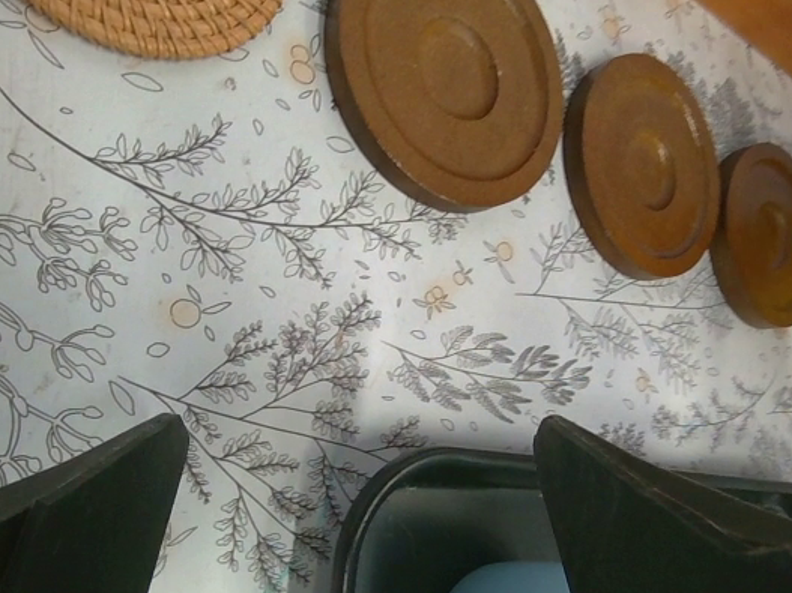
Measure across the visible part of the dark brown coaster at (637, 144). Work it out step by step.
Actual span ≈ 10.5 cm
Edges: (619, 58), (663, 277)
Span in the image = √((663 - 619)² + (277 - 58)²) = 223 px
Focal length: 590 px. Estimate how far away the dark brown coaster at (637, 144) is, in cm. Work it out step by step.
Distance from the camera = focal length · actual span / span in the image = 590 · 10.5 / 223 = 27.8 cm
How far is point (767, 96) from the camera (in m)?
0.36
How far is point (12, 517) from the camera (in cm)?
8.2
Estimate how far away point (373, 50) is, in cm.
20.2
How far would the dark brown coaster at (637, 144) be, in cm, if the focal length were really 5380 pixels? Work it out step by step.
Distance from the camera = focal length · actual span / span in the image = 5380 · 10.5 / 223 = 253.3 cm
